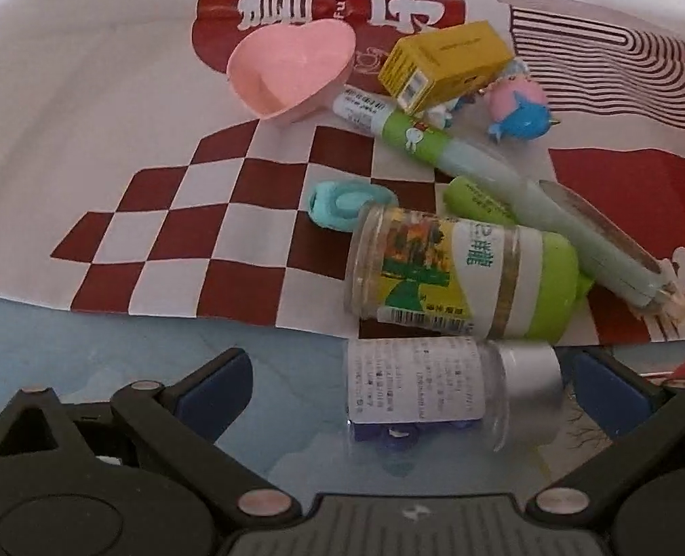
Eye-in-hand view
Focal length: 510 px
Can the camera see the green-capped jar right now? Yes
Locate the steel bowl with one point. I can't answer that: there isn't a steel bowl in the photo.
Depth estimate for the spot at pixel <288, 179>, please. It's 240 mm away.
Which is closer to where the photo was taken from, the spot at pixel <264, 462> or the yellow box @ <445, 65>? The closer one is the spot at pixel <264, 462>.
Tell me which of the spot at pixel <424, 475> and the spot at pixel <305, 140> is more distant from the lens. My answer is the spot at pixel <305, 140>.
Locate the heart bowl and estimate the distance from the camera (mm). <289, 70>, 265 mm
